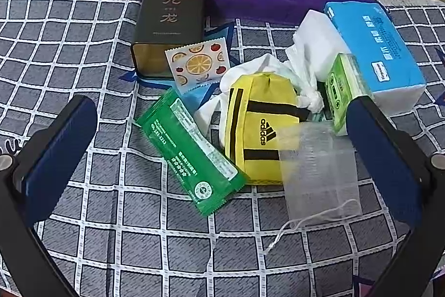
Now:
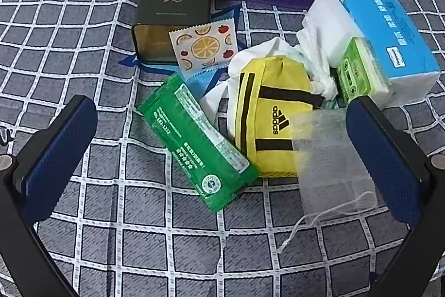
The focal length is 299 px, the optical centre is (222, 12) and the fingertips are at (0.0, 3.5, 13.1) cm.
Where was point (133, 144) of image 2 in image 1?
[132, 154]
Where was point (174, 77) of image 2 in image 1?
[170, 92]
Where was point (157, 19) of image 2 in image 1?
[154, 38]
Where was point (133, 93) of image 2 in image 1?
[133, 107]
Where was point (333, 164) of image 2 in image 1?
[318, 173]
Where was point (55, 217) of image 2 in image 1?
[59, 220]
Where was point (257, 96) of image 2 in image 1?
[245, 110]
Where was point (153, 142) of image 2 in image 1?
[150, 151]
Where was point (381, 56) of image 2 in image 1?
[366, 71]
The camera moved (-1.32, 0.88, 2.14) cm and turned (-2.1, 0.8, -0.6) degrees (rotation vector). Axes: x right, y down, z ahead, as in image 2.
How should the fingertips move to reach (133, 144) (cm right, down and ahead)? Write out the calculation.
In image 1: (132, 154)
Lens distortion: too large to triangulate
Depth by eye ≈ 23.8 cm
Right of the camera ≈ -7.8 cm
Down from the camera ≈ 11.7 cm
Offset = (right, down, depth) − fingertips = (-7.8, 11.7, 23.8) − (0.0, 3.5, 13.1) = (-7.8, 8.2, 10.7) cm
Between the fingers? no
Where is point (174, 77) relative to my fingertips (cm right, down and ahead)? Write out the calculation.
In image 1: (170, 92)
Lens distortion: small
Corrected for the turn = (170, 92) rotated by (2.1, -0.8, 0.6) degrees = (165, 80)
Shift in x = 165 − 174 = -9 px, too small to triangulate
Depth by eye ≈ 27.9 cm
Right of the camera ≈ -4.6 cm
Down from the camera ≈ 6.2 cm
Offset = (right, down, depth) − fingertips = (-4.6, 6.2, 27.9) − (0.0, 3.5, 13.1) = (-4.6, 2.7, 14.8) cm
Between the fingers? no
